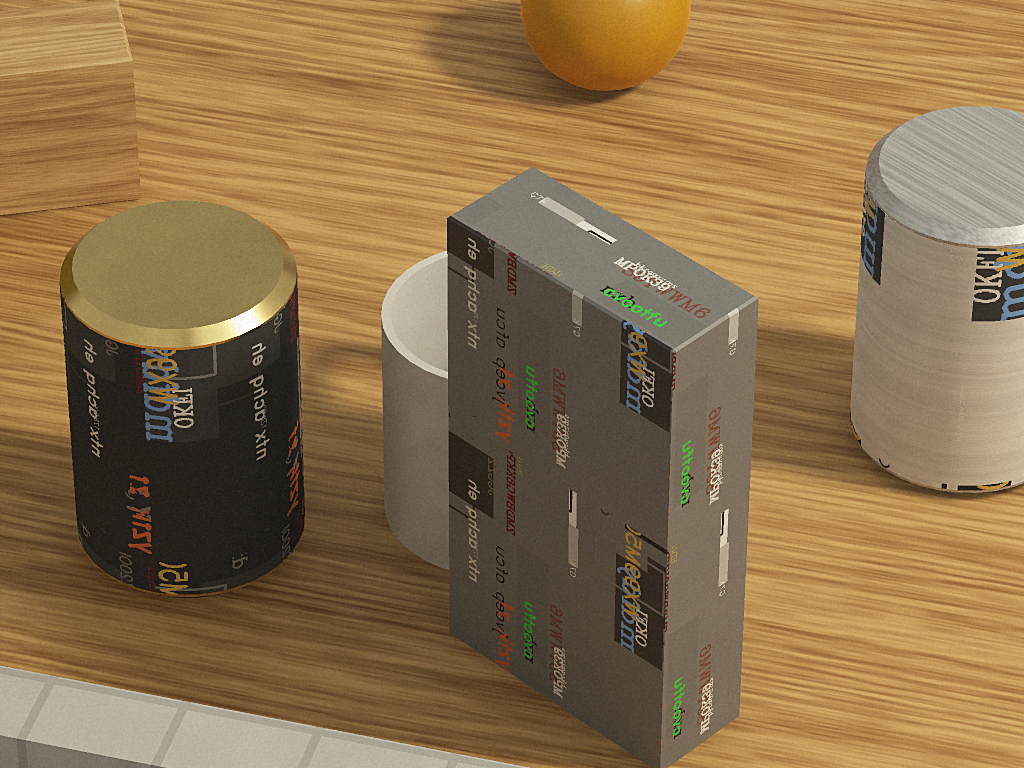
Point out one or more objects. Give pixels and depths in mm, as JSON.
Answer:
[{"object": "can", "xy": [184, 397], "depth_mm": 1449}]

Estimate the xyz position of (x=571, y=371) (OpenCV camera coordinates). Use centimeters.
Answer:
(1.7, -0.4, 137.9)

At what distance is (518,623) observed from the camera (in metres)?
1.46

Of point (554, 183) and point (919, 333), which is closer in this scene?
point (554, 183)

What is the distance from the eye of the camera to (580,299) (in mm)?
1359

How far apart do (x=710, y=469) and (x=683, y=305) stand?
0.184 ft

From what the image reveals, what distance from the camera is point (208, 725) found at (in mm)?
969

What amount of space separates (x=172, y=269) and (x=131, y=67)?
0.628 ft

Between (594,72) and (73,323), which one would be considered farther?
(594,72)

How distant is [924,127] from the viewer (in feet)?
4.99

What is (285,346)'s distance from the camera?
1.46 meters

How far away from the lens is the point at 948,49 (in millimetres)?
1747

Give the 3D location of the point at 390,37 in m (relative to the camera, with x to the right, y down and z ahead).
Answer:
(-0.045, -0.129, 1.752)

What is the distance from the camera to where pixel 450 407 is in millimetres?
1434

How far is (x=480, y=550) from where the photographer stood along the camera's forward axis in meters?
1.46

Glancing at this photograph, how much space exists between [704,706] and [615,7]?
33.8 cm

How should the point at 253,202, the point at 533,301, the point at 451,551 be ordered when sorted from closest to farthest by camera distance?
the point at 533,301, the point at 451,551, the point at 253,202

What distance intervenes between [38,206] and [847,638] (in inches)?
13.95
